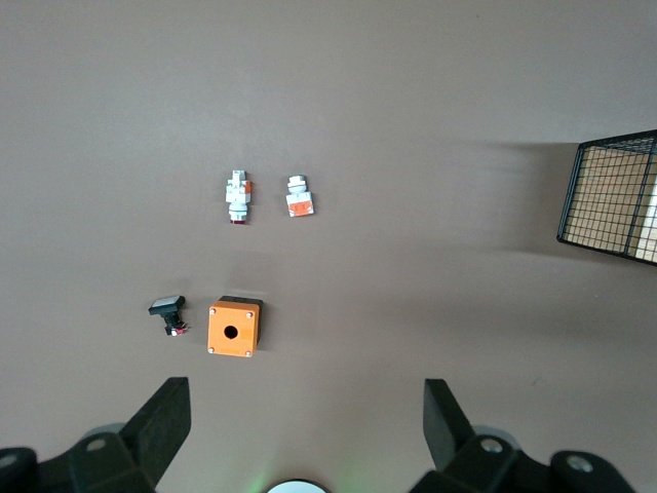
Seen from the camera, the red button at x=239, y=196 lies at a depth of 61.2 cm.
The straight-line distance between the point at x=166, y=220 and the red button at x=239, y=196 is 14.4 cm.
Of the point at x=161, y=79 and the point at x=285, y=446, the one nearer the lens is the point at x=161, y=79.
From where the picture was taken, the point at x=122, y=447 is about 10.4 cm away.
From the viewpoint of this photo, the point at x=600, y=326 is 67.0 cm away.
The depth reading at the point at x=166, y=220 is 65.9 cm.
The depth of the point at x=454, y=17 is 59.6 cm.
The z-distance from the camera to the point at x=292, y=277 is 67.0 cm.
